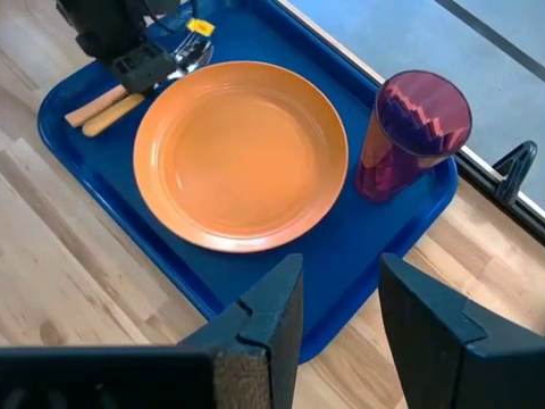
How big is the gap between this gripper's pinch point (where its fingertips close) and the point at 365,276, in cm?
33.2

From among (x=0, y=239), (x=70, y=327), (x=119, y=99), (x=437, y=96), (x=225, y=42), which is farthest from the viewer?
(x=225, y=42)

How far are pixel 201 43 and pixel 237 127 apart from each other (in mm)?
138

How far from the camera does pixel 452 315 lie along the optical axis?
66mm

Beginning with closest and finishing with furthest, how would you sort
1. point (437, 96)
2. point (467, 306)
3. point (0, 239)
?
point (467, 306) < point (437, 96) < point (0, 239)

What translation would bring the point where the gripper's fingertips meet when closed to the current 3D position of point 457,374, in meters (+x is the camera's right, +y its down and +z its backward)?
(0.009, 0.010, 0.048)

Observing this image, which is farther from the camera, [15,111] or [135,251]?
[15,111]

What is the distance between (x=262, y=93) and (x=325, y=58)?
105 mm

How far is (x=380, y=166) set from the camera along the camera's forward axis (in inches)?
14.25

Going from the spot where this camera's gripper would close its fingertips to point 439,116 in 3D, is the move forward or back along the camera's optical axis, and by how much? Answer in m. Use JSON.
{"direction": "forward", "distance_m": 0.208}

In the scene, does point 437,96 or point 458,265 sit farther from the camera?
point 458,265

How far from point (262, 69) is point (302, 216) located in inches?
8.00

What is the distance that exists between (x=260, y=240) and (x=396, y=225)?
6.74 inches

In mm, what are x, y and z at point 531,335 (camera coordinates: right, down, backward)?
(44, 22, -58)

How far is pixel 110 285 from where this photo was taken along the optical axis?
42.7cm

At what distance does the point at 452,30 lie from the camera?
5.624 ft

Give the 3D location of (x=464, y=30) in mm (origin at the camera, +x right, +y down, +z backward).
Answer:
(946, -859, -1716)

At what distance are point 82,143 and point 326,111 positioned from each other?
0.308m

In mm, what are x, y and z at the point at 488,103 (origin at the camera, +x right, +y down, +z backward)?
(978, -456, -1570)

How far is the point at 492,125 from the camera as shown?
152.9 centimetres

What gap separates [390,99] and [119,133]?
342mm

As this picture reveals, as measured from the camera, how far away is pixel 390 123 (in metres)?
0.316

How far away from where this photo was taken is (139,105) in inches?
19.80

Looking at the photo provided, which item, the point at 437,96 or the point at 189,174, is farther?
the point at 189,174

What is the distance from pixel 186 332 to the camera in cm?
40.9

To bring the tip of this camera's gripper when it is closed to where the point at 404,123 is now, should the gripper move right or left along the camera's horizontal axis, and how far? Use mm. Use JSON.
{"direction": "right", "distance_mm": 95}

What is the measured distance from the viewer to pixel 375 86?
0.489m
